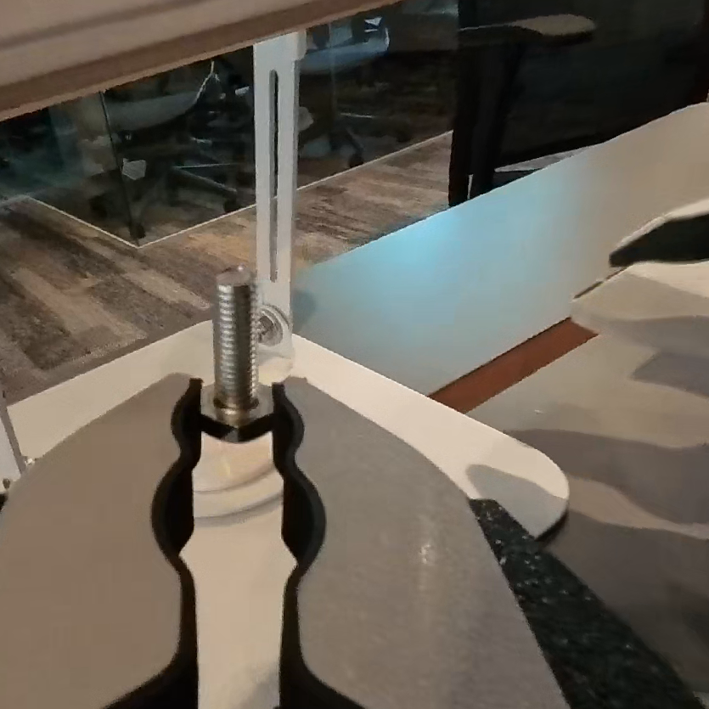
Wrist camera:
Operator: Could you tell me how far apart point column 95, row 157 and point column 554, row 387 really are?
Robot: Approx. 320.0cm
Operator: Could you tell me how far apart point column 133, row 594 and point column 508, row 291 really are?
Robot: Approx. 33.7cm
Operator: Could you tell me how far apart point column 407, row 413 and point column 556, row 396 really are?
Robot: Approx. 6.2cm
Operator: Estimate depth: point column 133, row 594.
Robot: Approx. 7.3cm
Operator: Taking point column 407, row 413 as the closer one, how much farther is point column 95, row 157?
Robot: Approx. 280.6cm
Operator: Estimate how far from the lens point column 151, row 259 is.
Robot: Approx. 243.9cm
